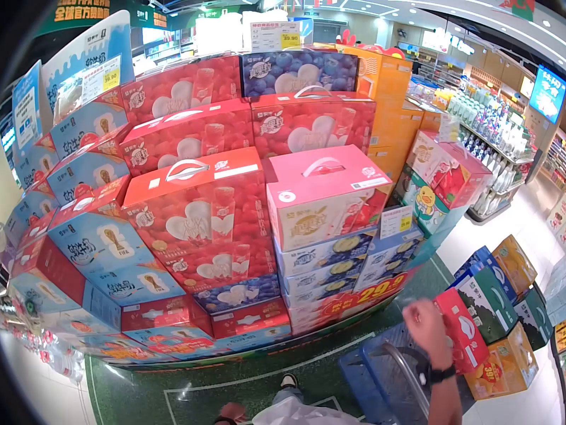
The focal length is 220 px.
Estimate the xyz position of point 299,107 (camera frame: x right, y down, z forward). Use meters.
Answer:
(0.032, -0.243, 0.463)

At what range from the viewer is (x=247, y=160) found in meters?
0.449

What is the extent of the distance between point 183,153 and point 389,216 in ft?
2.061

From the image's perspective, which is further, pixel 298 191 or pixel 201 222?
pixel 201 222

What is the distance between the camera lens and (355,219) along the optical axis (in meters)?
0.488

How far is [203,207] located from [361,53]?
595 mm

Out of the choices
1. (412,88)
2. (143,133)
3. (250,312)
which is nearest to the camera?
(143,133)

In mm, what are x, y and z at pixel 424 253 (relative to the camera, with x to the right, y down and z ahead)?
(603, 176, 777)

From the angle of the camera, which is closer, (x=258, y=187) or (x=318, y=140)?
(x=258, y=187)

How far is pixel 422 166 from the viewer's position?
0.625 meters

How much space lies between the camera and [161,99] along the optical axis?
0.447 metres

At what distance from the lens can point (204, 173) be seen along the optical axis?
0.432 m

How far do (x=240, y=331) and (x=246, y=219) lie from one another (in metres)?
0.518

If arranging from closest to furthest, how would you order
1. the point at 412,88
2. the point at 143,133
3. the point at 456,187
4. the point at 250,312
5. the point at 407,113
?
the point at 143,133
the point at 456,187
the point at 407,113
the point at 250,312
the point at 412,88

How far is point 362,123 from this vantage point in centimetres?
52.7

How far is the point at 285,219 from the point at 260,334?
2.086ft

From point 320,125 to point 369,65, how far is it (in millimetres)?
238

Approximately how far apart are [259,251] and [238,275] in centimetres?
13.3

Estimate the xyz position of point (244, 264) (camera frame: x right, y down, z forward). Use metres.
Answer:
(-0.118, 0.156, 0.648)

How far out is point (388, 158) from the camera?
0.689 meters

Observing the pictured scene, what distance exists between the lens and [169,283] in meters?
0.595

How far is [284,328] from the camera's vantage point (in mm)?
871

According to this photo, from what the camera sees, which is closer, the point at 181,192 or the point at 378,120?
the point at 181,192
